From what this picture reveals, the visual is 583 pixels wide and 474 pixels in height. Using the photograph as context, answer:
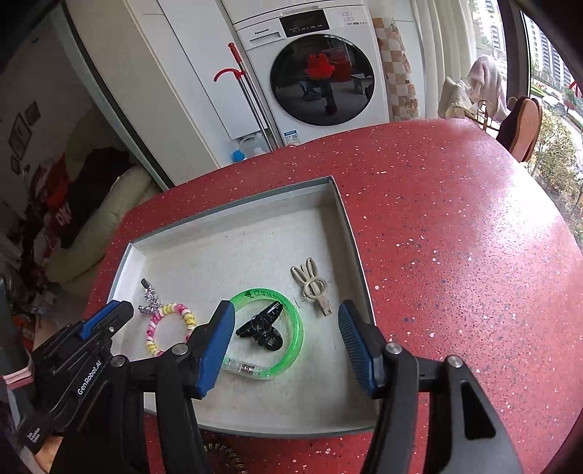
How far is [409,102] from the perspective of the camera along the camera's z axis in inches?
34.18

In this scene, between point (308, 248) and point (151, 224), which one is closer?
point (308, 248)

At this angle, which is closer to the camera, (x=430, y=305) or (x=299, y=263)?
(x=430, y=305)

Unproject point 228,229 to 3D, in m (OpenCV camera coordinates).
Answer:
(-0.067, -0.023, 0.258)

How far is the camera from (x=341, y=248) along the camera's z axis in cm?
19.4

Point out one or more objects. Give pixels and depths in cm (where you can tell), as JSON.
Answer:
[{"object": "green bangle", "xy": [297, 341]}, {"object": "grey tray", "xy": [350, 233], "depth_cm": 16.4}, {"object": "red tabletop", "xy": [456, 237], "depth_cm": 16.4}, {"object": "beige clip", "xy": [313, 288], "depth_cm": 17.7}]

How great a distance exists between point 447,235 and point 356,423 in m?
0.175

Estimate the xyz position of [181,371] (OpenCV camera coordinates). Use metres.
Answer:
(-0.037, 0.043, 0.065)

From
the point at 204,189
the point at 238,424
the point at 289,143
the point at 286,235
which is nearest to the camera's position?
the point at 238,424

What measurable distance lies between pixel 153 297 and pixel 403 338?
0.836 feet

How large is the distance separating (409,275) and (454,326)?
58 millimetres

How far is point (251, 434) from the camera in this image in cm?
10.0

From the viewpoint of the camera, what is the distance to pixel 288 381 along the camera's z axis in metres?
0.143

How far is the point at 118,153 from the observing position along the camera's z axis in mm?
924

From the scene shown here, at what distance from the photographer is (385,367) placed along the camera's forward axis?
68 millimetres

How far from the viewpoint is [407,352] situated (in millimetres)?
70

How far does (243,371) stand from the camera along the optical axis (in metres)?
0.145

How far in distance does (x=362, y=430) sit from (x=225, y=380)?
0.373 feet
